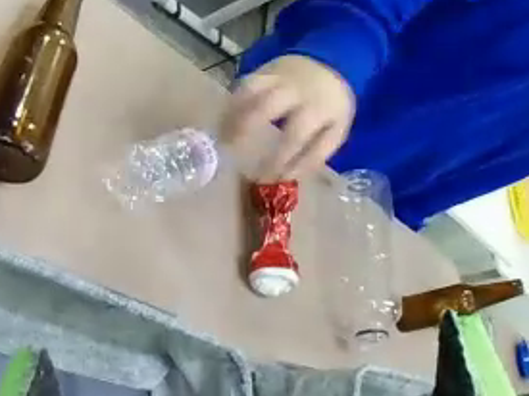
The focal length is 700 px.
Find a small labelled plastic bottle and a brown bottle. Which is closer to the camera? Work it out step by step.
Small labelled plastic bottle: at (164, 166), depth ≈ 58.1 cm
Brown bottle: at (14, 131), depth ≈ 44.6 cm
Comparison: 44.6 < 58.1
Closer to the camera: brown bottle
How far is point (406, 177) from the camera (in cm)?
106.5
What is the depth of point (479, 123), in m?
0.977
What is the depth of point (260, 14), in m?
2.965
